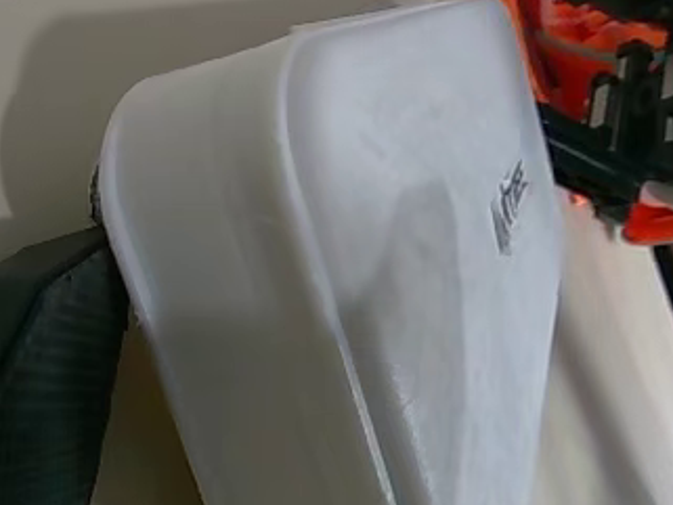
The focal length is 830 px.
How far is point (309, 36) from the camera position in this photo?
0.294ft

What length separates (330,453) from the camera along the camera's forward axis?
0.281 ft

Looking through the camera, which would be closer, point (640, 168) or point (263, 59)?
point (263, 59)

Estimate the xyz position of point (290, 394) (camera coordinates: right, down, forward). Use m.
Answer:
(-0.005, 0.014, 0.085)

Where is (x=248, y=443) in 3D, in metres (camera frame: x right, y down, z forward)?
(-0.009, 0.020, 0.088)

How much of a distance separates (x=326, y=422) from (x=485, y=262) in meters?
0.057

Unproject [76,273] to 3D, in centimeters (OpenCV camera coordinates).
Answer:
(-2.5, 0.2, 8.1)

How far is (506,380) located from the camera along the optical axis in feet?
0.430

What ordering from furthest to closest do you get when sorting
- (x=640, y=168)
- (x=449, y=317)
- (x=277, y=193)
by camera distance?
(x=640, y=168) > (x=449, y=317) > (x=277, y=193)

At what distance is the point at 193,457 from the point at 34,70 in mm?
52

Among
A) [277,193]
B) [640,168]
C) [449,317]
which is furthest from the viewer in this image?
[640,168]

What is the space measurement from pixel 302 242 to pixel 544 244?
0.372 feet

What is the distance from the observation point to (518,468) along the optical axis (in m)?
0.127

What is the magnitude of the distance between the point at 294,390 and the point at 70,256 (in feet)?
0.085

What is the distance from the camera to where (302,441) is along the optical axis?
8.6 cm

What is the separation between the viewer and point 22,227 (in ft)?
0.325

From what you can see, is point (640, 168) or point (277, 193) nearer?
point (277, 193)

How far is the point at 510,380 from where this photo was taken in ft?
0.438

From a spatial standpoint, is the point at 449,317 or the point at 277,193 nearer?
the point at 277,193

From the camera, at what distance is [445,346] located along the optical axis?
105 mm

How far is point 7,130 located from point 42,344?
36 millimetres

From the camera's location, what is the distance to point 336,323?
0.268ft
